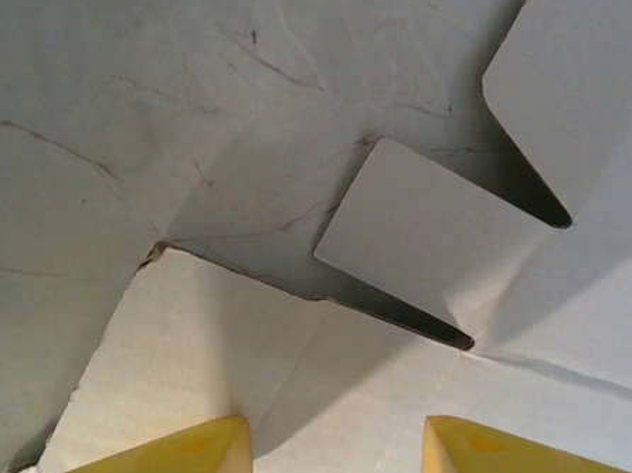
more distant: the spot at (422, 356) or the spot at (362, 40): The spot at (422, 356).
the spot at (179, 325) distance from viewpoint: 8.7 centimetres.
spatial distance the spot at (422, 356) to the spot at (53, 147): 7.1 centimetres.
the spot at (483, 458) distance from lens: 7.3 centimetres.
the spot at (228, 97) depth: 7.6 centimetres.
